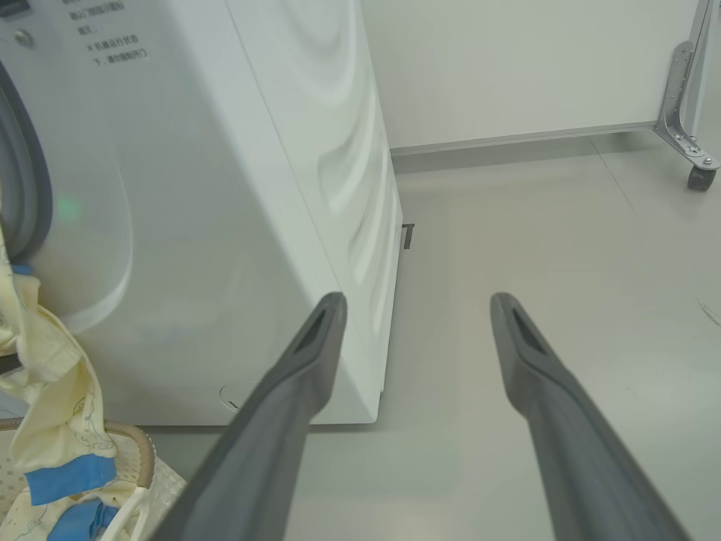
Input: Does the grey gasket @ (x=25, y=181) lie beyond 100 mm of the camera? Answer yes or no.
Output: Yes.
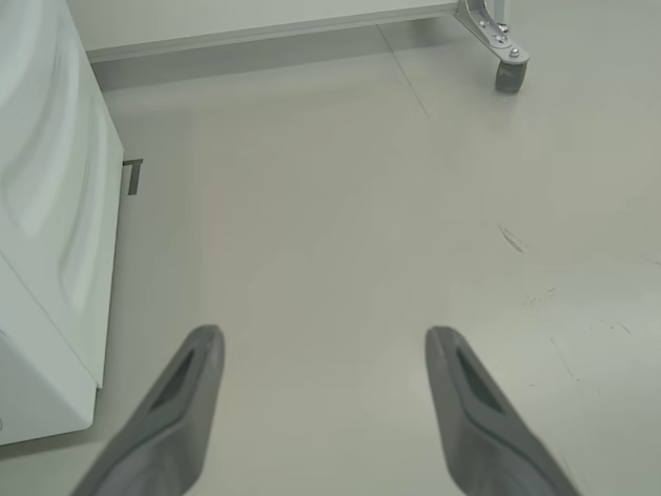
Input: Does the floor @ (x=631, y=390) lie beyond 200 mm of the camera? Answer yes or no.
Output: Yes.
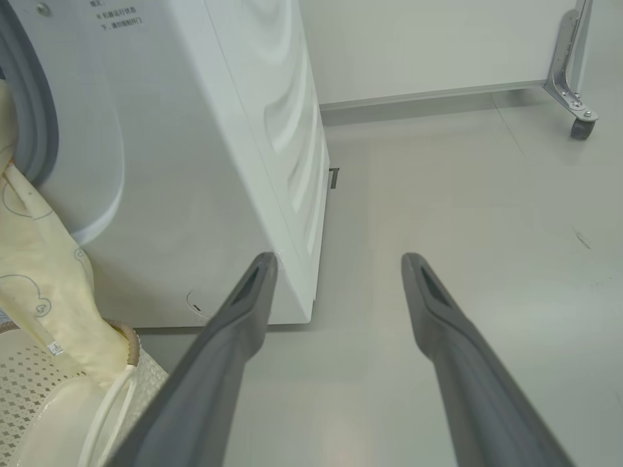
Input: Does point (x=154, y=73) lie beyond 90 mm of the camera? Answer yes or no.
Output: Yes.
